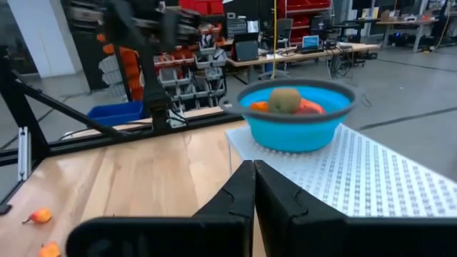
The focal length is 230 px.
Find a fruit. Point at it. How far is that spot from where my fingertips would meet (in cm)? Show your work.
Where the fingertips would meet: at (252, 168), depth ≈ 10.9 cm
Fruit: at (284, 100), depth ≈ 34.6 cm
Forward = object depth - fingertip depth = 34.6 - 10.9 = 23.7 cm
Right of the fingertips ≈ 7.2 cm
Down from the fingertips ≈ -6.2 cm
Straight-line distance = sqrt(forward^2 + right^2 + down^2) = sqrt(23.7^2 + 7.2^2 + (-6.2)^2) = 25.5 cm
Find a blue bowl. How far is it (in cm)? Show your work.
Position in the image: (284, 132)
Edge pixels: (231, 112), (345, 117)
Span in the image = sqrt((345 - 231)^2 + (117 - 112)^2) = 114 px
True span ≈ 16.1 cm
Depth = focal length * true span / span in the image = 230 * 16.1 / 114 = 32.5 cm
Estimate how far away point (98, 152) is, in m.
0.70
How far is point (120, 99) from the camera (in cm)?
275.1
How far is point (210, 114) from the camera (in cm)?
87.0
